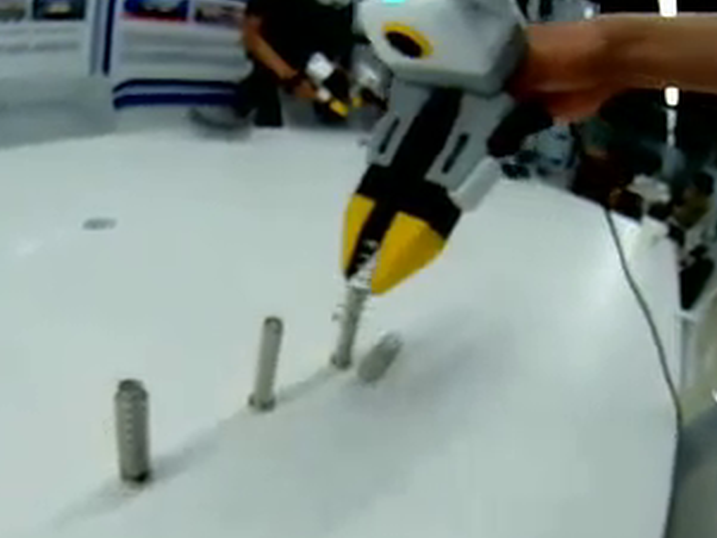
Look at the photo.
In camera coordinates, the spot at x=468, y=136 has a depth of 0.263m.
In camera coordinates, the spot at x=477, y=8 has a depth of 0.224m.
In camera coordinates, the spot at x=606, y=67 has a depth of 0.269m.
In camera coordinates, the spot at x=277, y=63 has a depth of 1.485m.
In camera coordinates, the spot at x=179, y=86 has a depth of 2.404m.
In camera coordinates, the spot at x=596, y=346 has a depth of 0.502m.
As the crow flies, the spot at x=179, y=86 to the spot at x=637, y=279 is 2.316m.
